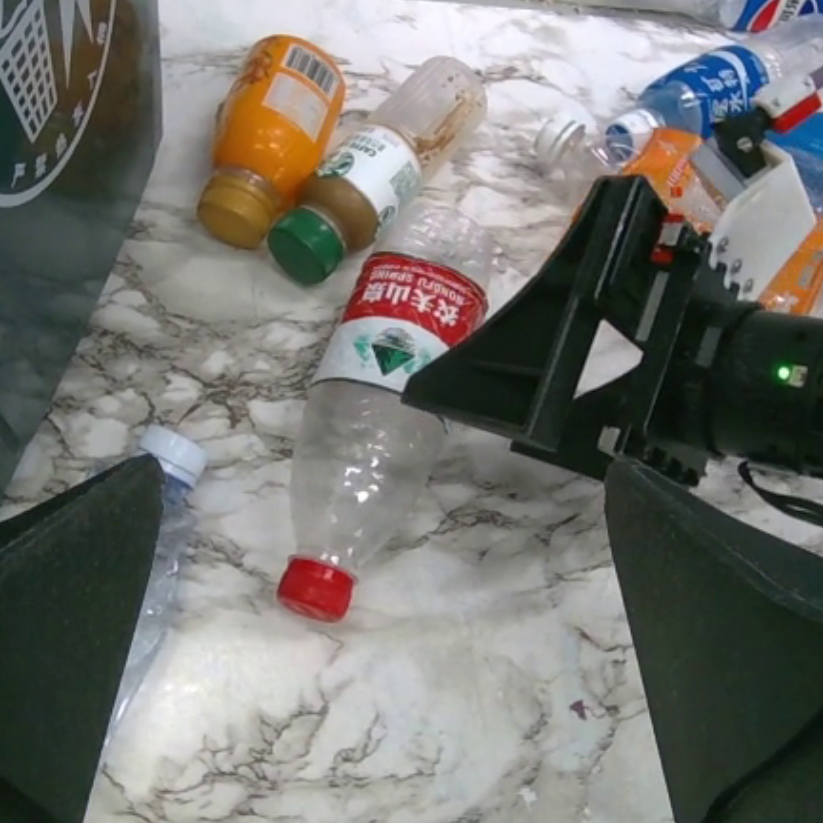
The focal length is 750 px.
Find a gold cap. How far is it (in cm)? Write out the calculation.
Position in the image: (239, 206)
Endpoints: (204, 191), (272, 225)
Apparent span = sqrt((272 - 204)**2 + (225 - 191)**2) = 76 px
Real span ~ 4.0 cm
Depth = focal length * real span / apparent span = 750 * 4.0 / 76 = 39.5 cm
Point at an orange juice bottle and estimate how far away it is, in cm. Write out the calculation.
Position in the image: (281, 111)
Endpoints: (219, 236), (315, 45)
Apparent span = sqrt((315 - 219)**2 + (236 - 45)**2) = 214 px
Real span ~ 12.4 cm
Depth = focal length * real span / apparent span = 750 * 12.4 / 214 = 43.5 cm
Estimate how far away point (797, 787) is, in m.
0.07
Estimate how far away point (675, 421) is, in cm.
27.6
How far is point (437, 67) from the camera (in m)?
0.46
